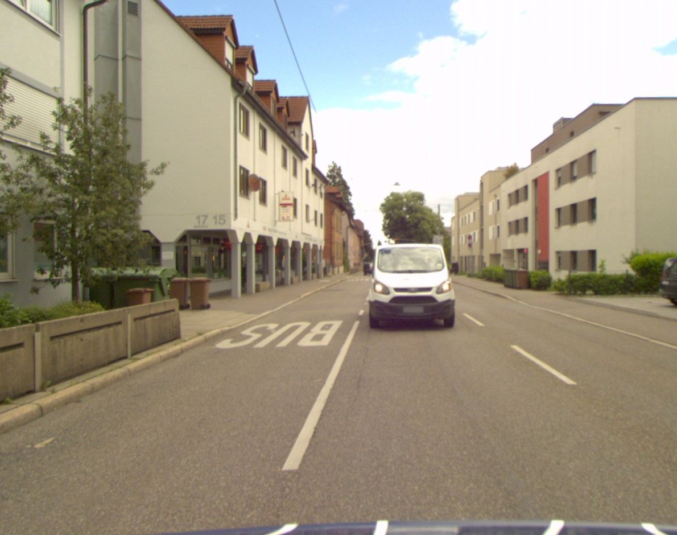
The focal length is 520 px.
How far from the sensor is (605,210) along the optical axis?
2767 cm

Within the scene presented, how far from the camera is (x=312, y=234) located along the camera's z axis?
41.1 m

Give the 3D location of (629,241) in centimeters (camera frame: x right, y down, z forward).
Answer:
(1468, -134, 2474)

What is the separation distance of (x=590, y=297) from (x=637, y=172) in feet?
26.4

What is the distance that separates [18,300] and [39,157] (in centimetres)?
317

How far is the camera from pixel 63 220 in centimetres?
1067

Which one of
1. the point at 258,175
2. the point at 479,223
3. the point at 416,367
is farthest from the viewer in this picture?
the point at 479,223

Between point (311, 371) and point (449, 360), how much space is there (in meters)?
2.26

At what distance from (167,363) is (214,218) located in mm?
13576

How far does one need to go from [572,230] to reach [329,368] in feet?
95.7

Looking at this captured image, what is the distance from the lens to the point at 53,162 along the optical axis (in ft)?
39.7

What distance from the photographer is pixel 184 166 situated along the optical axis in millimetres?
22034

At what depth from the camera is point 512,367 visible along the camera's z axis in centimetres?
793

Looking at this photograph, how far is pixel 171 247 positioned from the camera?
73.0 ft

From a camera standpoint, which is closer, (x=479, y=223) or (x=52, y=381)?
(x=52, y=381)

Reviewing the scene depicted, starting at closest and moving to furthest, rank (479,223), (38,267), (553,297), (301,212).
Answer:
(38,267)
(553,297)
(301,212)
(479,223)

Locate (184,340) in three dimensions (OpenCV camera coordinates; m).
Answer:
(-3.14, 1.50, 11.13)

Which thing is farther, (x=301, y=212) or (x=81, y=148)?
(x=301, y=212)

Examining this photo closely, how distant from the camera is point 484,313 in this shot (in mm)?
16096

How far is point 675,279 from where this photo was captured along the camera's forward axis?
15.4 metres

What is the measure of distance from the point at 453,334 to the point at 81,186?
851cm

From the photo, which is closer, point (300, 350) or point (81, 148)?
point (300, 350)

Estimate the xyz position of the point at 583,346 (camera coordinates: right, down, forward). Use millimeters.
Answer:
(4969, 1591, 10023)
